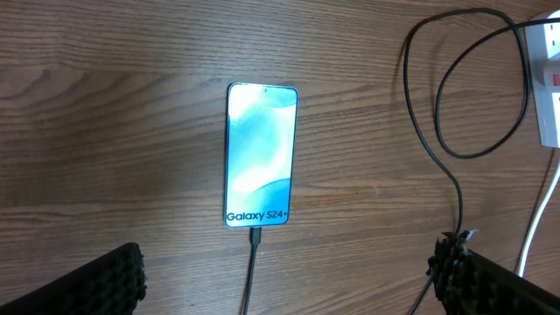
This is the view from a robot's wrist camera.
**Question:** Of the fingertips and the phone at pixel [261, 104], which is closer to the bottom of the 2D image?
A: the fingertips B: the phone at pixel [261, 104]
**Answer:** A

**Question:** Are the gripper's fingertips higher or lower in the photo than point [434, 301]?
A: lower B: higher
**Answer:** B

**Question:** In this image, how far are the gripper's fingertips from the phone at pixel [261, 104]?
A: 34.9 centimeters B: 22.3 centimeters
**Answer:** B

